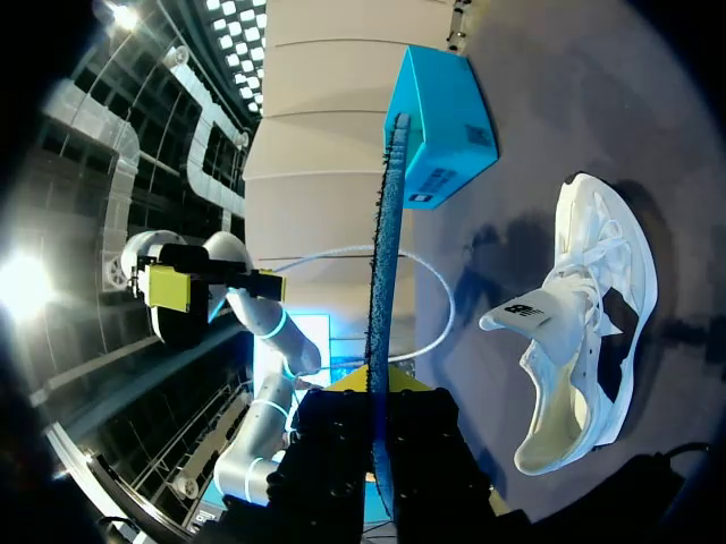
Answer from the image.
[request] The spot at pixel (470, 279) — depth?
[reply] Around 49 cm
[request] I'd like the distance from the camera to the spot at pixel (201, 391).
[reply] Around 426 cm
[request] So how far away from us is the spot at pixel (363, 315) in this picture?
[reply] Around 201 cm
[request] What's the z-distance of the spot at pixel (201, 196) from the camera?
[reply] Around 425 cm
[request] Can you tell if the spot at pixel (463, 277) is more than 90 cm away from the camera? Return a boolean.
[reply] False
